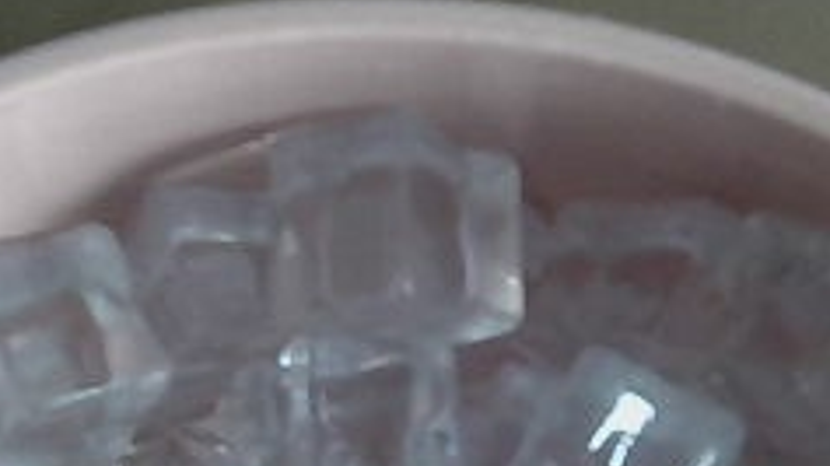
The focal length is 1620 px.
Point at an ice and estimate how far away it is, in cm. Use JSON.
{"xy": [400, 222], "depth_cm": 18.2}
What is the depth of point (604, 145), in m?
0.174
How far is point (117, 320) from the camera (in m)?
0.190
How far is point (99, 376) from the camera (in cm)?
18.9
